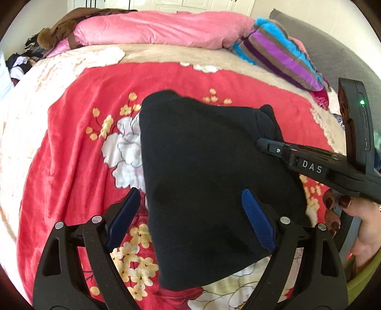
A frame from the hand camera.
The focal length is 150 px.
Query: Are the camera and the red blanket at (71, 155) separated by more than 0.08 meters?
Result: Yes
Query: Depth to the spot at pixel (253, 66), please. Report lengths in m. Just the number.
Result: 0.581
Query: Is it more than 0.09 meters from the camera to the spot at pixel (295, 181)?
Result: Yes
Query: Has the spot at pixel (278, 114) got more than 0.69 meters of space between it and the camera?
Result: No
